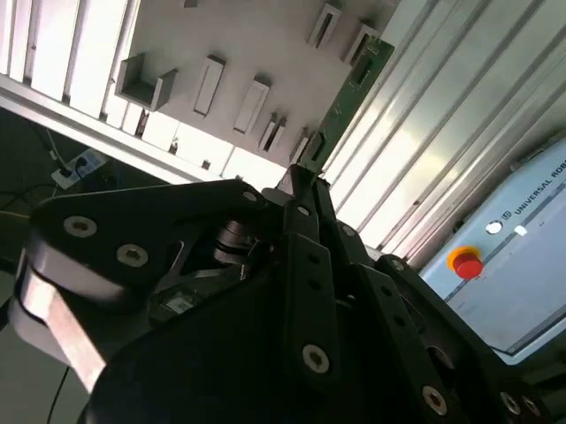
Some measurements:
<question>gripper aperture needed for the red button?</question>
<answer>0.030 meters</answer>
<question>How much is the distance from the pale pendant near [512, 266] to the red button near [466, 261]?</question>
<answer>0.076 meters</answer>
